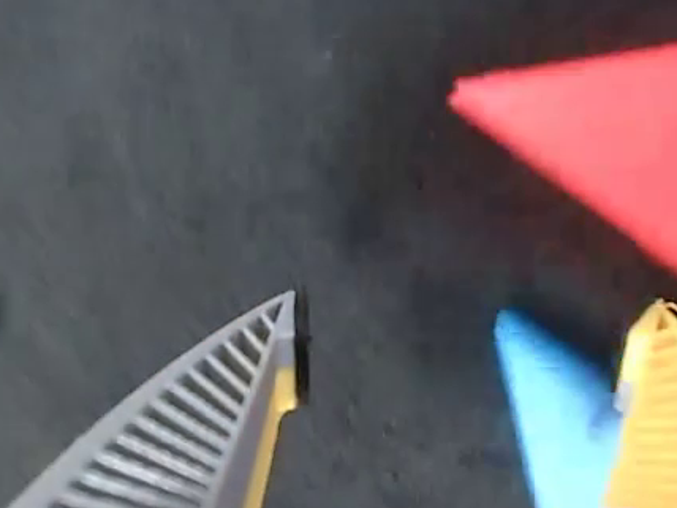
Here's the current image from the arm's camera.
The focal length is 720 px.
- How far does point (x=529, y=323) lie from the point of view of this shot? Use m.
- Close to 0.127 m.
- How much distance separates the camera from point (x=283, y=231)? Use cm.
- Somewhere near 14.2 cm.
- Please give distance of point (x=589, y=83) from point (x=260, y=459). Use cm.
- approx 7.7 cm
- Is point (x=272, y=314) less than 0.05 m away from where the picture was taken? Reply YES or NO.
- NO.
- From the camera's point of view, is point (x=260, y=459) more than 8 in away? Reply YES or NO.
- NO.
